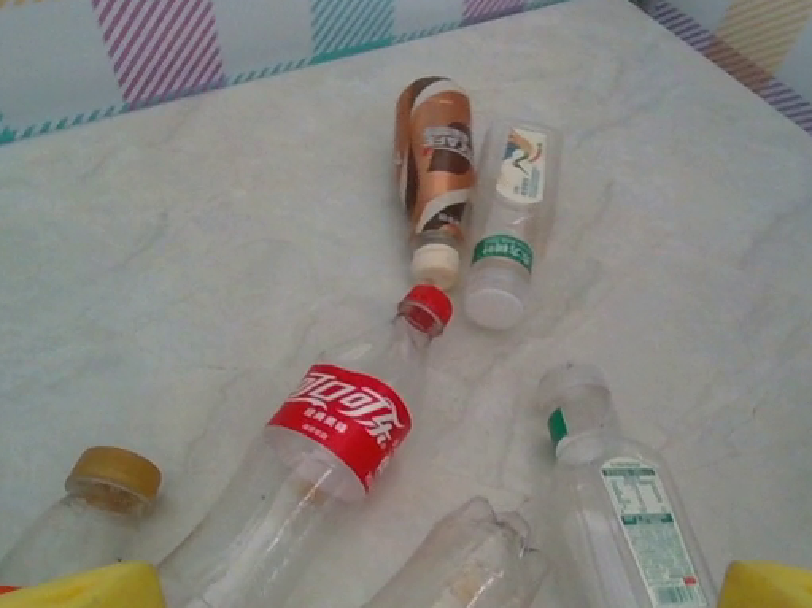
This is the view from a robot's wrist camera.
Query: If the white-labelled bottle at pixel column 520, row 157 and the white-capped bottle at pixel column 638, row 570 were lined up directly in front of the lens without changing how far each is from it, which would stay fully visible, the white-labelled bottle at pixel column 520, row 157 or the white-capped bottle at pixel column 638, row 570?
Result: the white-capped bottle
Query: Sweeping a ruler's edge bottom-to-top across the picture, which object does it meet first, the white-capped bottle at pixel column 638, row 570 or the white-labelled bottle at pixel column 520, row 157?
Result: the white-capped bottle
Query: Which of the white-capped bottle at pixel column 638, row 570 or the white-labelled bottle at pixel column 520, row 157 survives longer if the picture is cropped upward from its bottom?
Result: the white-labelled bottle
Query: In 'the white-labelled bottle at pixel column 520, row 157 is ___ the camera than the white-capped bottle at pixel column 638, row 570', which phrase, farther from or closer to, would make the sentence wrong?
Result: closer to
